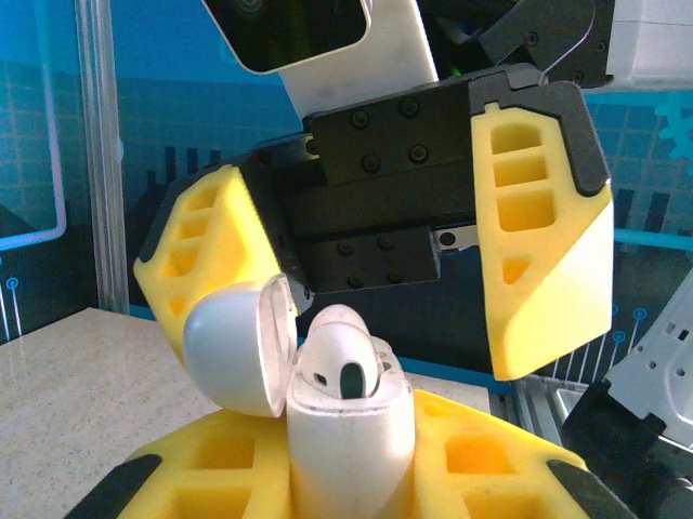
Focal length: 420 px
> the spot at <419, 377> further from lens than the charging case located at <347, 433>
Yes
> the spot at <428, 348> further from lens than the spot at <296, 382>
Yes
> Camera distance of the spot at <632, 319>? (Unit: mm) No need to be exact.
594
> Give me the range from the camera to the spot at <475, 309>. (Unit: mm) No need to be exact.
649
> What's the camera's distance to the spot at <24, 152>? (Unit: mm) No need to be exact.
618
